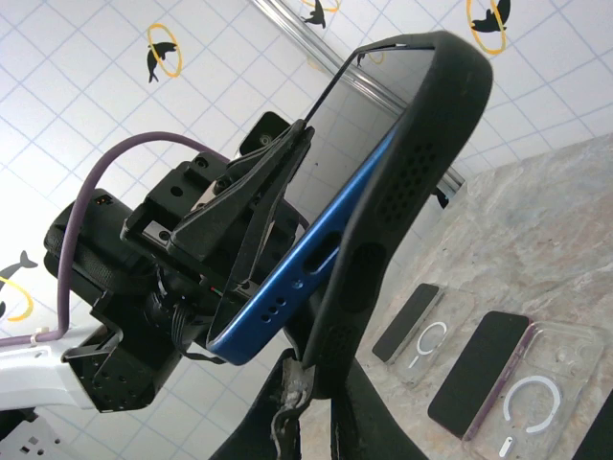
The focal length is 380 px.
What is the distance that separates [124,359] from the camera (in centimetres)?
26.5

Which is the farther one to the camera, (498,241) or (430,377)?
(498,241)

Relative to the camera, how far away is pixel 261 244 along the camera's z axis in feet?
0.561

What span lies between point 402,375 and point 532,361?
0.191 meters

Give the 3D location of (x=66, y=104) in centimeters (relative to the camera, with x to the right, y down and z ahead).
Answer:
(-46.8, -24.1, 71.2)

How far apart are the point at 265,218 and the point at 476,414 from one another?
0.331 meters

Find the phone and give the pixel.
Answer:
[350, 134]

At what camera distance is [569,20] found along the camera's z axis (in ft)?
1.539

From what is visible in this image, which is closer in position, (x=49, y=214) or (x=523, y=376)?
(x=523, y=376)

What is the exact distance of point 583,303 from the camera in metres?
0.369

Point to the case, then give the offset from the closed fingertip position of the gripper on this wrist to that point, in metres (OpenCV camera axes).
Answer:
[426, 134], offset (0.016, -0.049, -0.038)

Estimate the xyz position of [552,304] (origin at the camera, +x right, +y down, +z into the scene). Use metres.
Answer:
(0.261, 0.079, 0.400)

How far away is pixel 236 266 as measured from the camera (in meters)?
0.173

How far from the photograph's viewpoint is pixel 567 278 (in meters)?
0.408

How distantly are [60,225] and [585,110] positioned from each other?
2.191 ft

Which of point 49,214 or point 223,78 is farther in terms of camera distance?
point 223,78

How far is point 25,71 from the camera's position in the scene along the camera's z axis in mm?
697

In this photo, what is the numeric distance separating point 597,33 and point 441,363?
17.91 inches

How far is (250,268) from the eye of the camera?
0.564 ft
